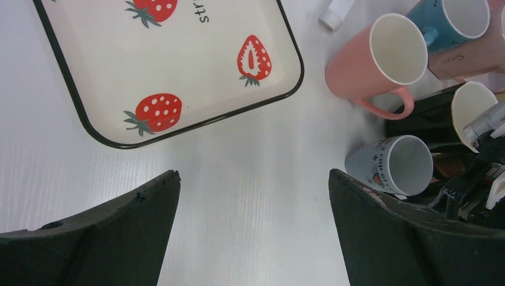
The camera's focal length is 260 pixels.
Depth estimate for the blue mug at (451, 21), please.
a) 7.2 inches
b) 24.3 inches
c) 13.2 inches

c

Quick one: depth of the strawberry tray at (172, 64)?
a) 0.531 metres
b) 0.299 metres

b

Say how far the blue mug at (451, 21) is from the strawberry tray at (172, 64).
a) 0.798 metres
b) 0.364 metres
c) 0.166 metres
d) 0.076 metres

b

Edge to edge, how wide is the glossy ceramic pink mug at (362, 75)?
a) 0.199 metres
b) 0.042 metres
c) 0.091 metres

c

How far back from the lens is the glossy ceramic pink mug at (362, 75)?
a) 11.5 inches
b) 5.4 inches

a

